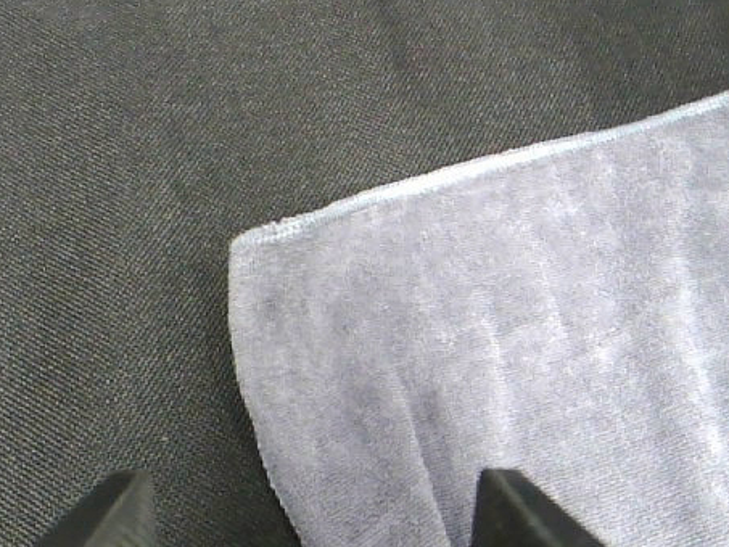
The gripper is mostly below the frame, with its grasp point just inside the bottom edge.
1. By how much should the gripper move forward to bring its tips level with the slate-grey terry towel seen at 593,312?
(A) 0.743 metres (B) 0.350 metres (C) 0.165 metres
(C) 0.165 metres
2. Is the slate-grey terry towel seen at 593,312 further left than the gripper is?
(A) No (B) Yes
(A) No
